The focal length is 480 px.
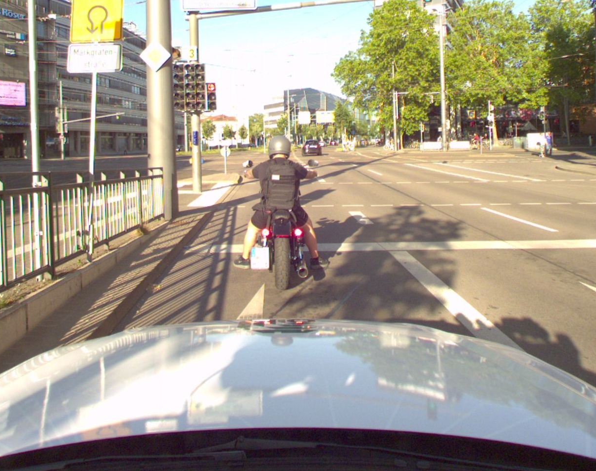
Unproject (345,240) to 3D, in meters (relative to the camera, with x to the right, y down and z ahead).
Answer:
(0.69, 0.04, 7.49)

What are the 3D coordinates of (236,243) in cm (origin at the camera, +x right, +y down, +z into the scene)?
(-191, 21, 1468)

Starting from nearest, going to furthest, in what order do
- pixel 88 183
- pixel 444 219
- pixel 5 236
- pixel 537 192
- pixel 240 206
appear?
pixel 5 236 < pixel 444 219 < pixel 240 206 < pixel 537 192 < pixel 88 183

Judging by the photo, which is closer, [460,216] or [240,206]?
[460,216]

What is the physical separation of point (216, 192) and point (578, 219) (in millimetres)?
8996

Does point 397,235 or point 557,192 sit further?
point 557,192

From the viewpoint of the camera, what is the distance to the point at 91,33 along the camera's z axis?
5029mm

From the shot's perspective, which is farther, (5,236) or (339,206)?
(339,206)

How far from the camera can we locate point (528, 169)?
22.8m

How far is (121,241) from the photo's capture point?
5976 millimetres

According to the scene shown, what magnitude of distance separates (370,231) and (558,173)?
15.2 meters

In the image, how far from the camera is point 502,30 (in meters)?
56.8

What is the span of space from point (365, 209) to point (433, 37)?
55.2 meters

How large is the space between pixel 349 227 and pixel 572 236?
3.39 metres

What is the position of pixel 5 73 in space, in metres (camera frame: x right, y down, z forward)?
(-41.08, -21.92, 61.25)

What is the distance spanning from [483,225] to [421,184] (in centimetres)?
799

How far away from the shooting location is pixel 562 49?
44196 mm

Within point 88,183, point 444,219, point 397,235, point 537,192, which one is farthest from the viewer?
point 88,183

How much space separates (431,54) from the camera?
5658 cm

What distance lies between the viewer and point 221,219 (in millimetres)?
9369

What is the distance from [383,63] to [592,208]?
173 feet

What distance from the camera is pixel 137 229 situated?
7055 millimetres

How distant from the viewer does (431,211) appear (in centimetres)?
1032
